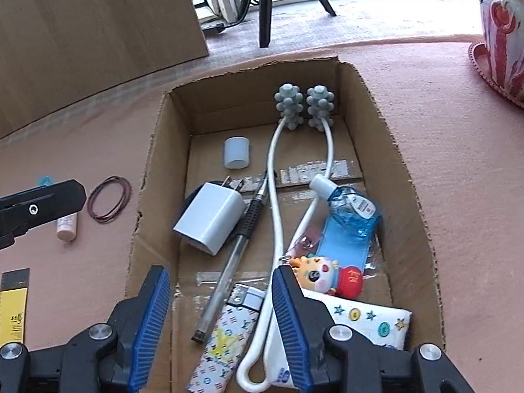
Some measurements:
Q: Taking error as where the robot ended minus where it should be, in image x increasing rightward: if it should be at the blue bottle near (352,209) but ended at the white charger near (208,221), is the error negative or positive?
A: Negative
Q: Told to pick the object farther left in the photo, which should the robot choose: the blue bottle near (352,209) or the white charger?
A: The white charger
